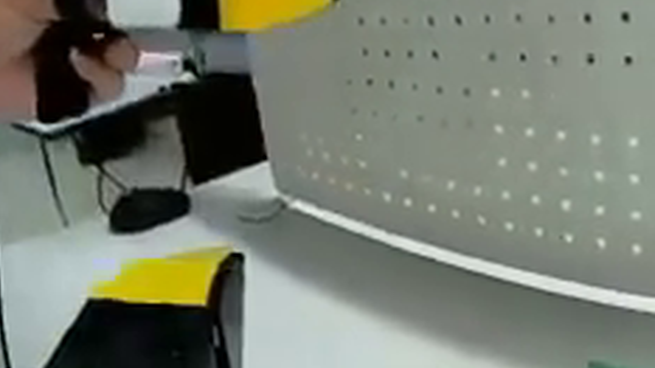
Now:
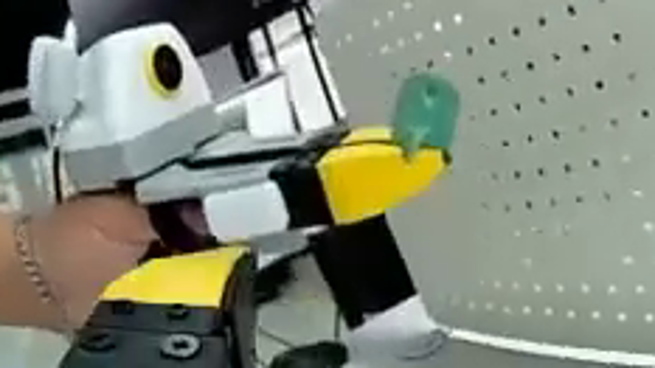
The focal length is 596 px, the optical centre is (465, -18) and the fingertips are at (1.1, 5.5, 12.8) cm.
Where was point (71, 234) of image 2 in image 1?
out of view
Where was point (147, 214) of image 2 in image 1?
out of view
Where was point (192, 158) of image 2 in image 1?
out of view
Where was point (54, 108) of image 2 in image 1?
out of view
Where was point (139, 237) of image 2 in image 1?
[42, 16]
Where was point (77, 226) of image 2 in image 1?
out of view
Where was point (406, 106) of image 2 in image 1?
out of view
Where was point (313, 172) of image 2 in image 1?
out of view
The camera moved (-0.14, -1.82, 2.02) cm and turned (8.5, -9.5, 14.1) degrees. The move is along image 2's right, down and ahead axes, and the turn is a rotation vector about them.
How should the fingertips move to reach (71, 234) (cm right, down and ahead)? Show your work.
Same point in image 1: out of view, so can't triangulate
Depth by eye: about 21.2 cm
Right of the camera: about -18.1 cm
Down from the camera: about 11.6 cm
From the fingertips = (right, down, depth) - fingertips = (-18.1, 11.6, 21.2) - (1.1, 5.5, 12.8) = (-19.2, 6.1, 8.4) cm
Is that point where the fingertips would close? no
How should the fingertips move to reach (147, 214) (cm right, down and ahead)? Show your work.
Same point in image 1: out of view, so can't triangulate
Depth by eye: about 21.7 cm
Right of the camera: about -13.7 cm
Down from the camera: about 10.1 cm
From the fingertips = (right, down, depth) - fingertips = (-13.7, 10.1, 21.7) - (1.1, 5.5, 12.8) = (-14.8, 4.6, 8.9) cm
Is that point where the fingertips would close? no
